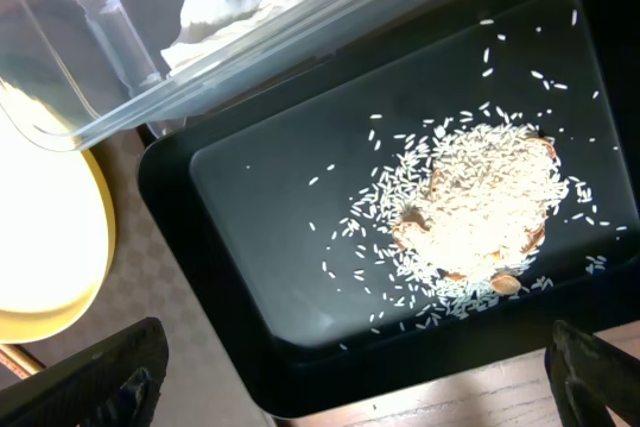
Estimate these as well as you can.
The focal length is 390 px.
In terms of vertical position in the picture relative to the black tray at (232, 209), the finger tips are further down.
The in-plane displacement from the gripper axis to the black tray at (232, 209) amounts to 79 millimeters to the left and 33 millimeters down.
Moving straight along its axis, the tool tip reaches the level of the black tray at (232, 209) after 159 millimeters.
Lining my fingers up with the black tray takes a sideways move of 79 millimeters to the left.
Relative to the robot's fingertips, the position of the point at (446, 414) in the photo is lower.
